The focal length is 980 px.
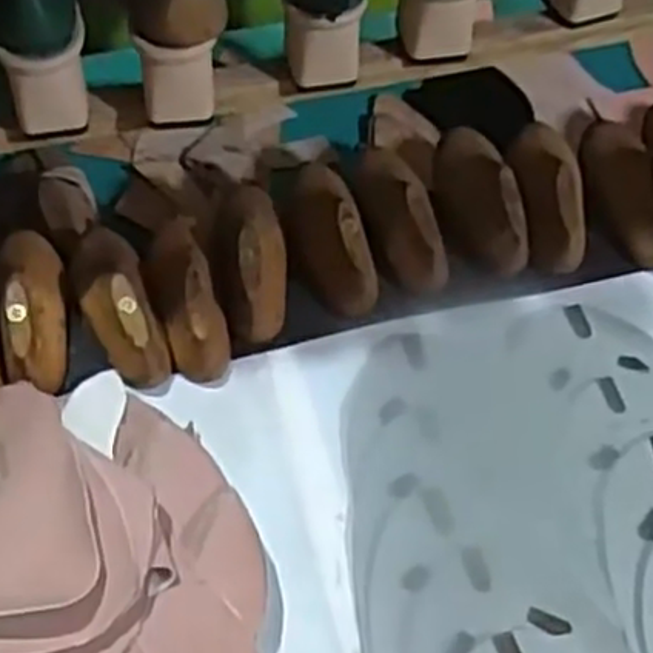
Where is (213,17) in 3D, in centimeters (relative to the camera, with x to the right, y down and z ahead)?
(-7.0, -19.0, 60.3)

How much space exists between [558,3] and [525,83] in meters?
0.311

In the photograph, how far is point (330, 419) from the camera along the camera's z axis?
2.190ft

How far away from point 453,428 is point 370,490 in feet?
0.233

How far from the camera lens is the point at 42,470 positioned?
0.556 meters

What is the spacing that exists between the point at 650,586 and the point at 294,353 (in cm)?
27.3

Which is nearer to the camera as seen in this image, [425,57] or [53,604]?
[53,604]

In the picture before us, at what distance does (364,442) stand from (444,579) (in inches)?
4.09

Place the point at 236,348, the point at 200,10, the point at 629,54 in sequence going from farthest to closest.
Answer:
1. the point at 629,54
2. the point at 236,348
3. the point at 200,10

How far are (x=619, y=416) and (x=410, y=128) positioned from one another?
0.420 m

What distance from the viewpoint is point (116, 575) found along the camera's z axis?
0.528m

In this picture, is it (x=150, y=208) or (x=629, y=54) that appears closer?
(x=150, y=208)

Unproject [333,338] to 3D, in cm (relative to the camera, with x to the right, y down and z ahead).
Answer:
(0.5, 0.8, 70.7)

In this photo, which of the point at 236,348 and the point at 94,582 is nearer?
the point at 94,582

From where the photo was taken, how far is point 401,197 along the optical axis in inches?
27.82

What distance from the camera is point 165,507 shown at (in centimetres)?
58.5

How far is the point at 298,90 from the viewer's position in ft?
2.260

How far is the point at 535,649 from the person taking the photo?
58.8 cm

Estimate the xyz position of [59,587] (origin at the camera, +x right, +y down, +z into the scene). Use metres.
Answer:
(-0.145, 0.142, 0.521)

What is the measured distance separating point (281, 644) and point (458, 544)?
127mm

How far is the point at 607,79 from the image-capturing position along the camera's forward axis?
1077mm

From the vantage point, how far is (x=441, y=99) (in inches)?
40.42

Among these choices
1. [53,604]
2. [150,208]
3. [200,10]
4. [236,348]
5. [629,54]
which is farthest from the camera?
[629,54]
